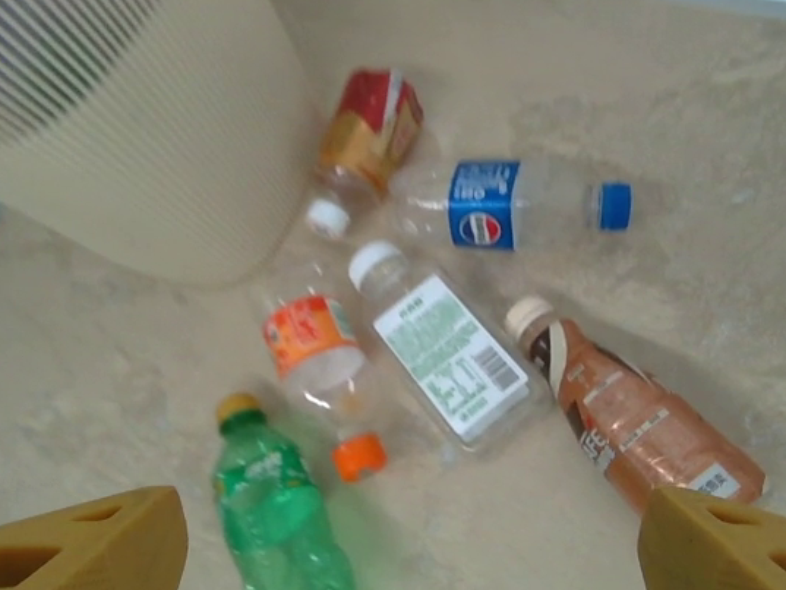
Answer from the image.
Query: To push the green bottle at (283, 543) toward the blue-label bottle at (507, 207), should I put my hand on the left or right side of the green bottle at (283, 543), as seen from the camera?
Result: left
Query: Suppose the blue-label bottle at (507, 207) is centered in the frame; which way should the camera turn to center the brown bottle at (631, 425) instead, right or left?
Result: right
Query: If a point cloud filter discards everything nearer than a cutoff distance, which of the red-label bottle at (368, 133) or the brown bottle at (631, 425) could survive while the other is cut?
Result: the red-label bottle
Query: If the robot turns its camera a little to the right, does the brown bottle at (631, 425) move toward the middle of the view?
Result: yes
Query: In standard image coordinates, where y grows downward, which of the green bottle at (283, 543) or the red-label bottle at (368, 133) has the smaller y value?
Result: the red-label bottle
